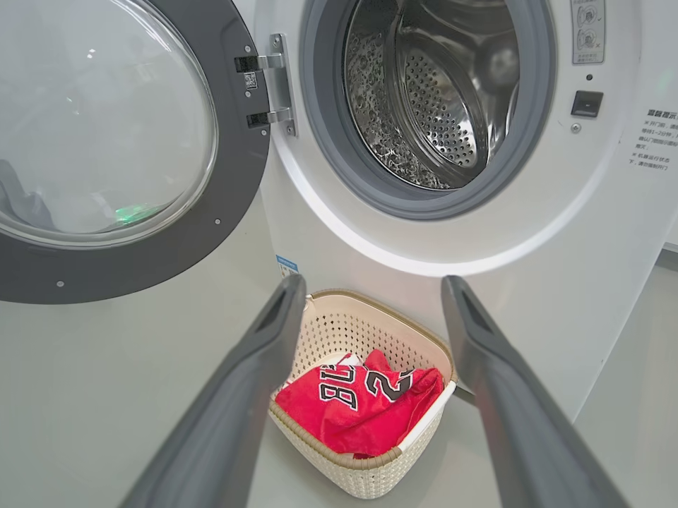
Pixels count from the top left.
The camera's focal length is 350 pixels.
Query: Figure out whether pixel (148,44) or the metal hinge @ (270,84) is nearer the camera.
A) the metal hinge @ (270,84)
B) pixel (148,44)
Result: B) pixel (148,44)
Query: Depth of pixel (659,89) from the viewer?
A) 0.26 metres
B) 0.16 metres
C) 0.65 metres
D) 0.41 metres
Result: A) 0.26 metres
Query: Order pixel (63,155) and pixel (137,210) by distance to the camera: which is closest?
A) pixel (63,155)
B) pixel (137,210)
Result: A) pixel (63,155)
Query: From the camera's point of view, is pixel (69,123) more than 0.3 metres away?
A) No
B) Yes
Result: B) Yes
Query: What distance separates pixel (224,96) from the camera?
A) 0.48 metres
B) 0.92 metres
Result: A) 0.48 metres
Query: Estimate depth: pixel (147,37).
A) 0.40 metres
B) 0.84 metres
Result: A) 0.40 metres
